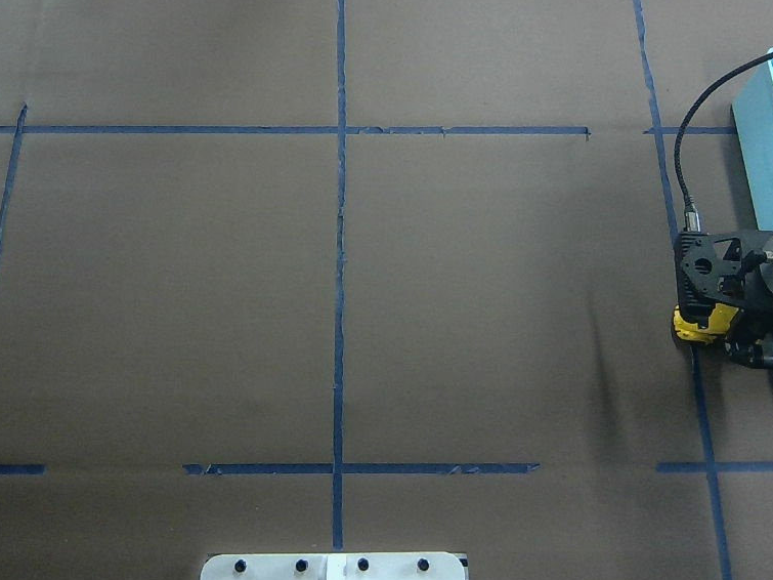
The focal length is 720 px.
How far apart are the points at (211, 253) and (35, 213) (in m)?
0.219
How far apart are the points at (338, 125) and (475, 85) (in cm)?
18.6
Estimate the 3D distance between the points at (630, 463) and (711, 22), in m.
0.591
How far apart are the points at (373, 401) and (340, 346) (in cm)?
6.9
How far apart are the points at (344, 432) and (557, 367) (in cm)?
24.7
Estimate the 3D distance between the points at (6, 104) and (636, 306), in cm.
80.5
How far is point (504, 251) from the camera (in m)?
0.843
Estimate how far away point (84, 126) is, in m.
0.895
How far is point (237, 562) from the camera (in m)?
0.710
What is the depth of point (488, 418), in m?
0.780
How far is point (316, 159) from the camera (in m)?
0.886
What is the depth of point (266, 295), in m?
0.821
